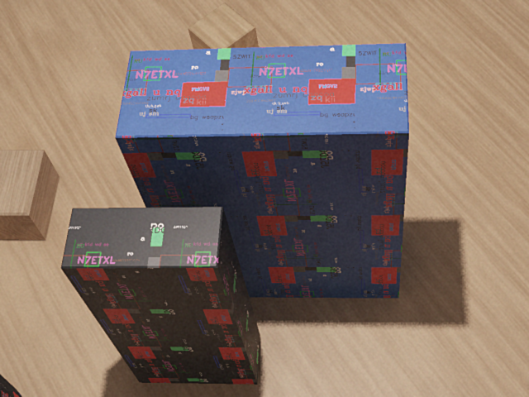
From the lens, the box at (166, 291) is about 46.5 centimetres away.
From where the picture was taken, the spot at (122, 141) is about 45.9 centimetres away.
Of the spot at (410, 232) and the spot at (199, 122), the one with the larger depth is the spot at (410, 232).
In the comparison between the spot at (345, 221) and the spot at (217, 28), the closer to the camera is the spot at (345, 221).
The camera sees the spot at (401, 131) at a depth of 43.8 centimetres.
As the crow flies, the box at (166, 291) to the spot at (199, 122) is 9.3 centimetres.
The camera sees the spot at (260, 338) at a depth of 60.6 centimetres.
